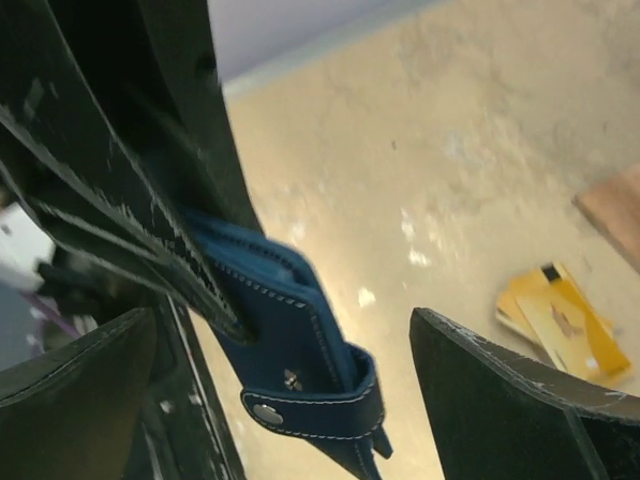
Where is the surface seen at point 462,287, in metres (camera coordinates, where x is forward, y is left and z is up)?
(0.484, -0.143, -0.048)

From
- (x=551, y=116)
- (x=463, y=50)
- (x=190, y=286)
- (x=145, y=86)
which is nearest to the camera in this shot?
(x=145, y=86)

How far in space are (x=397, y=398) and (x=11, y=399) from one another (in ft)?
1.36

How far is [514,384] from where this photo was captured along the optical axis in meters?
0.09

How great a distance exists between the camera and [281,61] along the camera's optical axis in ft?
2.20

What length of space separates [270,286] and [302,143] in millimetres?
488

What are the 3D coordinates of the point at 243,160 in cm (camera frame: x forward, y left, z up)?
(58.9, 9.8, 10.2)

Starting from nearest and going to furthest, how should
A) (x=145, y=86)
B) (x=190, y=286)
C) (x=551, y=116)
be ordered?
(x=145, y=86)
(x=190, y=286)
(x=551, y=116)

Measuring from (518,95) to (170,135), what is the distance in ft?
1.83

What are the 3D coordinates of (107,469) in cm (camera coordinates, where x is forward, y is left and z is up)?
(10.2, 4.8, -5.2)

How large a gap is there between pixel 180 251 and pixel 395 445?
1.210 feet

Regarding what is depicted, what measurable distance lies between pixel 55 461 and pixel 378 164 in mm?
513

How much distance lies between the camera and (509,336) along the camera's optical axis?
1.498 ft

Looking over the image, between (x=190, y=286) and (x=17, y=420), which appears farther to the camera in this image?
(x=190, y=286)

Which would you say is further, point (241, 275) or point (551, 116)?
point (551, 116)

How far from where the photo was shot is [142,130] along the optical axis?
12.3cm

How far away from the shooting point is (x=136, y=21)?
10.2 centimetres

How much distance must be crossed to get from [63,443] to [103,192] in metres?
0.06

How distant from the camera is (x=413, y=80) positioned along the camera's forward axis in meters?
0.61

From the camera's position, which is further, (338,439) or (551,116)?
(551,116)

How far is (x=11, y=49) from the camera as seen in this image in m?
0.08

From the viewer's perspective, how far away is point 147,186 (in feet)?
0.37

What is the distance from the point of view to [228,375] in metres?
0.47
